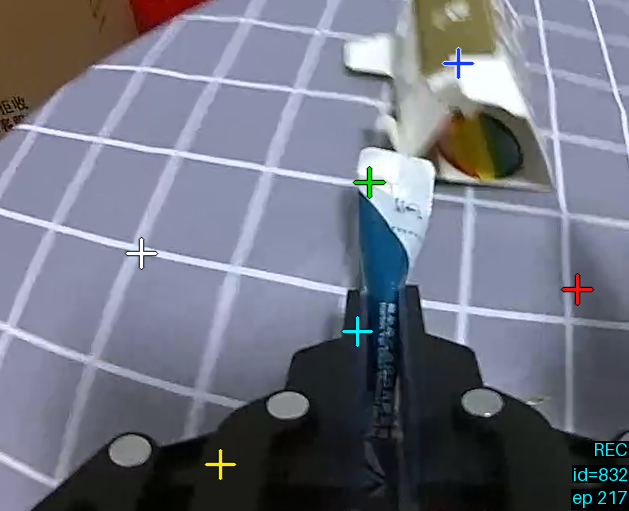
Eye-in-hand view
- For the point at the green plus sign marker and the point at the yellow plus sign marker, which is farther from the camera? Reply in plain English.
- Measured from the camera, the farther of the point at the green plus sign marker and the point at the yellow plus sign marker is the point at the green plus sign marker.
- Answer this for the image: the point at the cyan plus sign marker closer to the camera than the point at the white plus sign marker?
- Yes
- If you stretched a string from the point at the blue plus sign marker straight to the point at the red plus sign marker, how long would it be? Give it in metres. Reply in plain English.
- The point at the blue plus sign marker and the point at the red plus sign marker are 0.080 m apart.
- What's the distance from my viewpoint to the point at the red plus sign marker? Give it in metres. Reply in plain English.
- The camera's distance to the point at the red plus sign marker comes out to 0.146 m.
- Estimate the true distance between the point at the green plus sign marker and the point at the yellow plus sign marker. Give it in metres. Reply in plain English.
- The segment joining the point at the green plus sign marker and the point at the yellow plus sign marker has a length of 0.092 m.
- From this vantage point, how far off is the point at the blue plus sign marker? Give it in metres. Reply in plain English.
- The camera is separated from the point at the blue plus sign marker by 0.137 m.
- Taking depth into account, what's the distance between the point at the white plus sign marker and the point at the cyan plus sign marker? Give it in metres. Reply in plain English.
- As the crow flies, the point at the white plus sign marker to the point at the cyan plus sign marker is 0.081 m.
